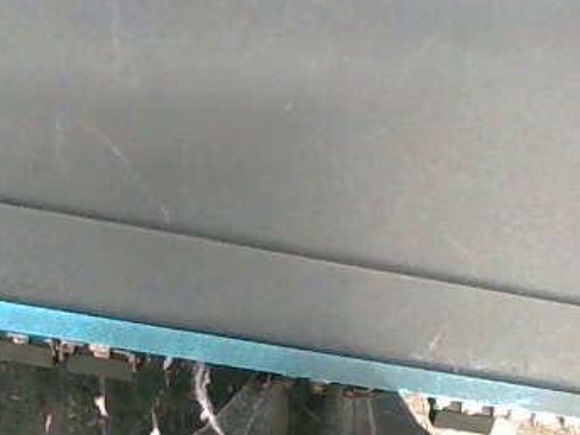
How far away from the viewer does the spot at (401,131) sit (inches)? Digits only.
5

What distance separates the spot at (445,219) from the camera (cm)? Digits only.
12

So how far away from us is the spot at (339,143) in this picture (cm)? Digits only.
12

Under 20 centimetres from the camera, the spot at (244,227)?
Yes

